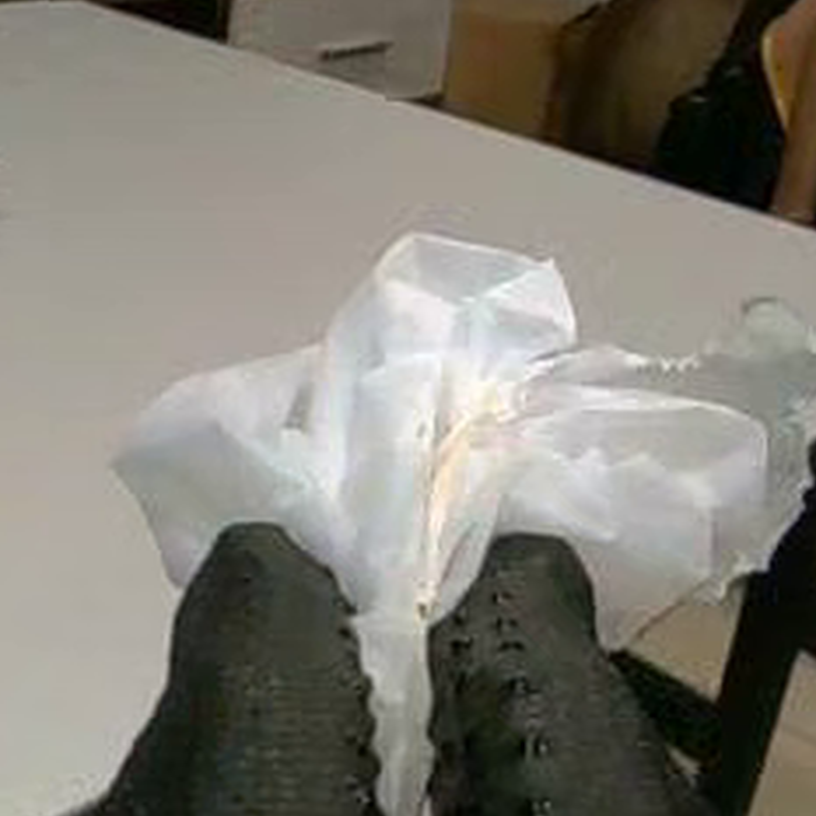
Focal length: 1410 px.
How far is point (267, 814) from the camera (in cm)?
6.4
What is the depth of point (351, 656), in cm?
8.0
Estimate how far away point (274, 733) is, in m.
0.068
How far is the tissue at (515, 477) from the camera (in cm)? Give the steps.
Real span ≈ 3.2 cm
Edges: (364, 278), (635, 635)
Apparent span = √((635 - 364)² + (635 - 278)²) = 448 px
Depth = focal length · real span / apparent span = 1410 · 3.2 / 448 = 10.1 cm
